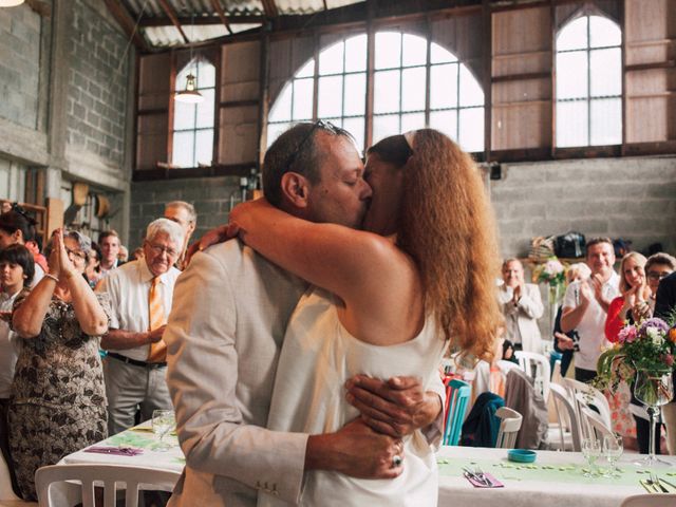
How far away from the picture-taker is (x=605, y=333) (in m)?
4.79

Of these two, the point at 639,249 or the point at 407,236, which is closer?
the point at 407,236

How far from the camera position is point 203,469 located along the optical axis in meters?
1.20

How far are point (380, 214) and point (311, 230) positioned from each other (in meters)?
0.18

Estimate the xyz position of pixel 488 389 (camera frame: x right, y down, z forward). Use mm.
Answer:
(1041, 939, 4645)

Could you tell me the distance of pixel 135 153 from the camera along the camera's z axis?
1252cm

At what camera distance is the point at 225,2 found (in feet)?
38.3

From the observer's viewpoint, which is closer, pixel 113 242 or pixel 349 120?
pixel 113 242

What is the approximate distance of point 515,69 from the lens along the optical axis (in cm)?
1028

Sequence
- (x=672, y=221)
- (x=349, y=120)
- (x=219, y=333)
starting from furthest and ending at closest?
(x=349, y=120) → (x=672, y=221) → (x=219, y=333)

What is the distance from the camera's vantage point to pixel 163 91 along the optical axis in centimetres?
1244

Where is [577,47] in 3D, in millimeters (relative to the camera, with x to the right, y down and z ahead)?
(3584, -3094, 10062)

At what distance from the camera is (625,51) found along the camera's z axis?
9742 millimetres

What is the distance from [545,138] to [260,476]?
9.74 m

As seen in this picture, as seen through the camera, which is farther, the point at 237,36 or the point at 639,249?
the point at 237,36

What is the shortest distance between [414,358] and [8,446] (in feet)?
9.57

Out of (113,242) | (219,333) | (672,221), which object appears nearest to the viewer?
(219,333)

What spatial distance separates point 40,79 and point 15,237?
670 centimetres

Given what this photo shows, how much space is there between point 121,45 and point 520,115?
23.9 feet

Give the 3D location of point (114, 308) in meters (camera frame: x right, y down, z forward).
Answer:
(-1.32, 0.33, 3.98)

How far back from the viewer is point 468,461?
8.99ft

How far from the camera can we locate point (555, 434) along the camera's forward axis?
16.9 feet

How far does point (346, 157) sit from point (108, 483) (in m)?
1.33
